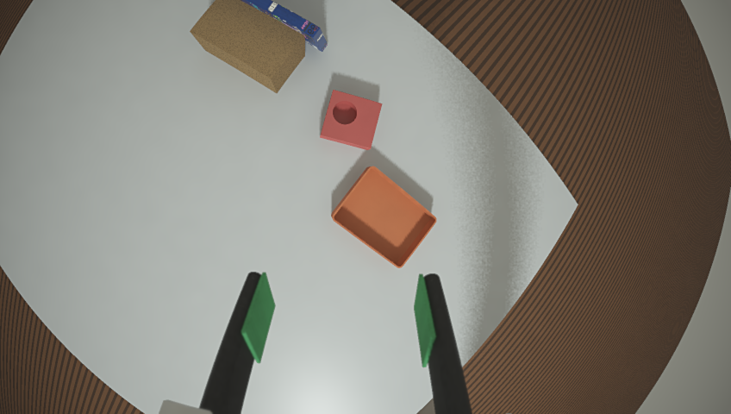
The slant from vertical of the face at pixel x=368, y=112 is 90°.
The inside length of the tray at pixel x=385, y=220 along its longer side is 4.1 in.
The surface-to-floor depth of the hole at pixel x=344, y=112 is 0.6 in.
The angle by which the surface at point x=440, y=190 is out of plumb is 90°.
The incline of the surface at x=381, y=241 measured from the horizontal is 0°.
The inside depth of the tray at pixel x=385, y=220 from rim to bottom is 0.7 in.
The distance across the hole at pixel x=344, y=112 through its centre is 1.1 in.
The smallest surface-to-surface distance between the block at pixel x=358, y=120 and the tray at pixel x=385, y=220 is 0.8 in.
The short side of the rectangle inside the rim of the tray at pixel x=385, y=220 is 3.0 in.
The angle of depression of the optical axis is 78°.
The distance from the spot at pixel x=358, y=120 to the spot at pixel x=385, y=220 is 5.0 in.
